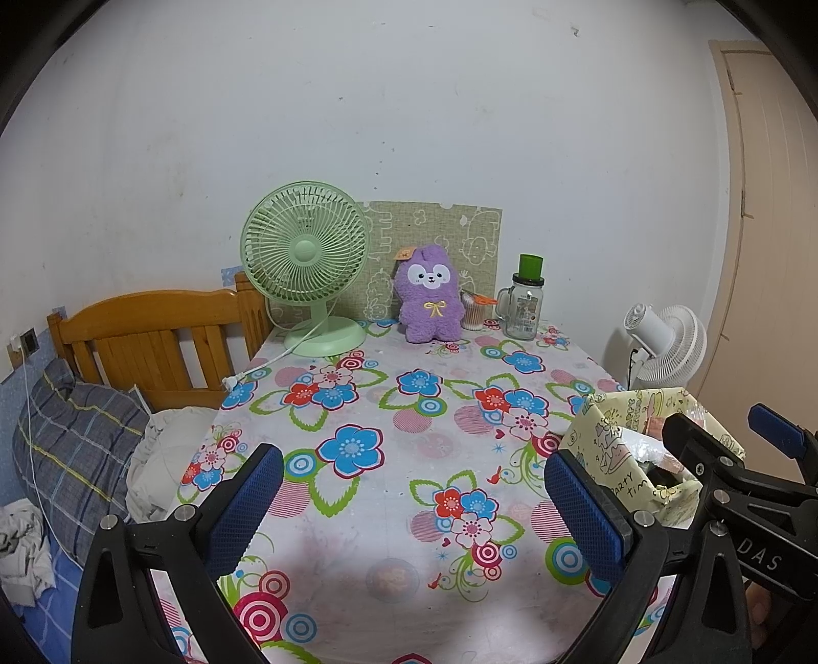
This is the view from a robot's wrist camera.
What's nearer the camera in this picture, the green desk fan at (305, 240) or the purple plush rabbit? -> The green desk fan.
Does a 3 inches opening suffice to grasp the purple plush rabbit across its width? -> No.
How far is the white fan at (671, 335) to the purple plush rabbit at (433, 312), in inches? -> Approx. 28.1 inches.
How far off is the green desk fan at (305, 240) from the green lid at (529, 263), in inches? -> Approx. 17.7 inches.
